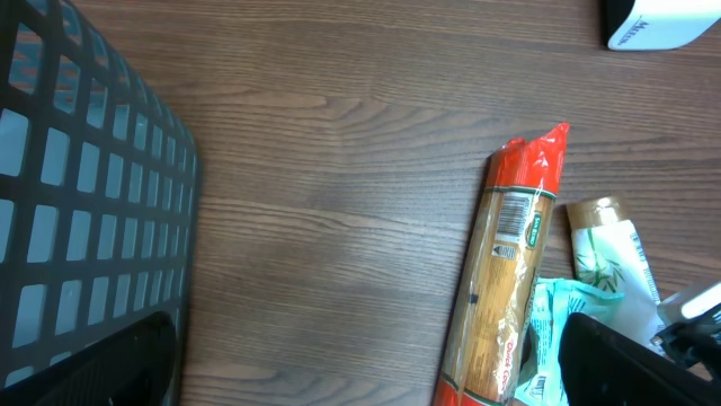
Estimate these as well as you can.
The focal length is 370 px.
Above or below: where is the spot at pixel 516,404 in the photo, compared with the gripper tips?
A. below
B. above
A
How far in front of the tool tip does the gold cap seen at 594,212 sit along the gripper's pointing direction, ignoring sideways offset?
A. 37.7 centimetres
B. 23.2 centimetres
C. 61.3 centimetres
B
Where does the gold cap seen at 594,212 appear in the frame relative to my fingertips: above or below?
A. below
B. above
B
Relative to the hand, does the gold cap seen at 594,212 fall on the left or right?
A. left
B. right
B
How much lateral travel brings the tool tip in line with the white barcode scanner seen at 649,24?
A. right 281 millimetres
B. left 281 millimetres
A
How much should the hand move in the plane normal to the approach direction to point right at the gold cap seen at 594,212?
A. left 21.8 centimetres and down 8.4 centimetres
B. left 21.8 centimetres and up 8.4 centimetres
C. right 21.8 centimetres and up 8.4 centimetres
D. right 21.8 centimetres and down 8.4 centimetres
D
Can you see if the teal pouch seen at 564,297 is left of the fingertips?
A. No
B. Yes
A
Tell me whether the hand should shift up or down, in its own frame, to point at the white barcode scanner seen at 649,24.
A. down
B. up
B
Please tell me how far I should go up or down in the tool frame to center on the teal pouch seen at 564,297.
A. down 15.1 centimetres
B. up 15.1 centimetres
A
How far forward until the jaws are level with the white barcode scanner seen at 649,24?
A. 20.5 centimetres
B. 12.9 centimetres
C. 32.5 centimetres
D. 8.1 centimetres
C
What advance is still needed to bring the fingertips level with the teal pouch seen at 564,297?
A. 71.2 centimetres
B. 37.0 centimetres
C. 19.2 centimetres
C
